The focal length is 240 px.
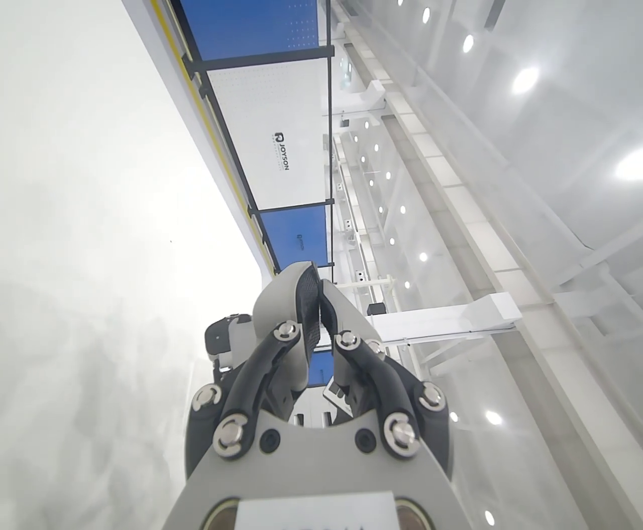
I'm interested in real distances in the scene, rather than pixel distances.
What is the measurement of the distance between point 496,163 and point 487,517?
6.680 metres

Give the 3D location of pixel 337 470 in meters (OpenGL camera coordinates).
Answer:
(0.005, -0.056, -0.066)

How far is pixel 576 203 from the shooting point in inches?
129.83

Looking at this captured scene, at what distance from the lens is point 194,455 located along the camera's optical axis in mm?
76

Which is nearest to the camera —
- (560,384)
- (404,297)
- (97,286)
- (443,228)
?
(97,286)

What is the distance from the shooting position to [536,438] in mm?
3235

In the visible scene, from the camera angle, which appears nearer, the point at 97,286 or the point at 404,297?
the point at 97,286

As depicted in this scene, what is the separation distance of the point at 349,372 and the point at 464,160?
6.367 metres

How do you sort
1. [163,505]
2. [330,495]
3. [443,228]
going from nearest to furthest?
[330,495], [163,505], [443,228]

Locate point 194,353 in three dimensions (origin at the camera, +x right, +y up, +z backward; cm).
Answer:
(-18.6, -10.7, -33.0)

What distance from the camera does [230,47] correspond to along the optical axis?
5.634ft

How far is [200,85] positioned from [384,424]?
2726 millimetres

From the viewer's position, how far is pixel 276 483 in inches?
2.53

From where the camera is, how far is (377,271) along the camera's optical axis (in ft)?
21.937

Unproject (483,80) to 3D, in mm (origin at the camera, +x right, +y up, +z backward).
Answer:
(3114, 3864, -4227)

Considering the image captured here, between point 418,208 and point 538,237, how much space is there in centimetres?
237.5

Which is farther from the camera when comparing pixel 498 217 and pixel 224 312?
pixel 498 217

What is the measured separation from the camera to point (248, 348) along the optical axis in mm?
224

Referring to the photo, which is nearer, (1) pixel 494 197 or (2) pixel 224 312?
(2) pixel 224 312

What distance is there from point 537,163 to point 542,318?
101.01 inches

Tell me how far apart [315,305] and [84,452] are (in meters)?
0.214

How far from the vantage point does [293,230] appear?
10.625 feet

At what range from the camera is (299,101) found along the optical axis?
199.4cm
